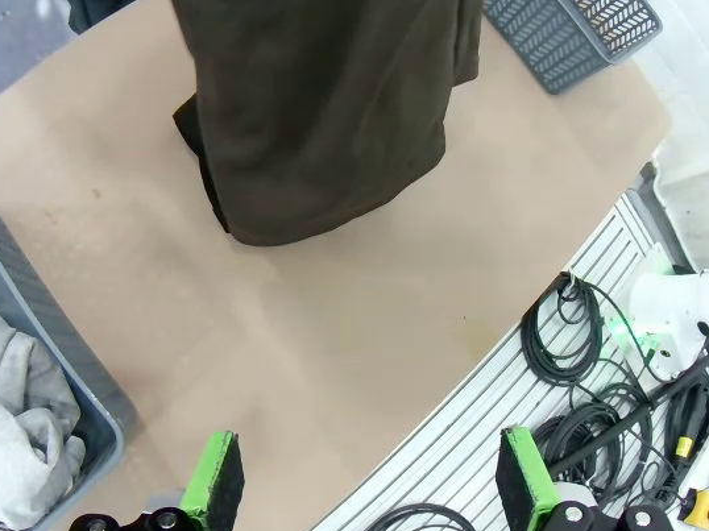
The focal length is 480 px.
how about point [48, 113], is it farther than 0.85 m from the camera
no
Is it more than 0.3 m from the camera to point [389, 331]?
yes
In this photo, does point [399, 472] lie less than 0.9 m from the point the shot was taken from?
yes
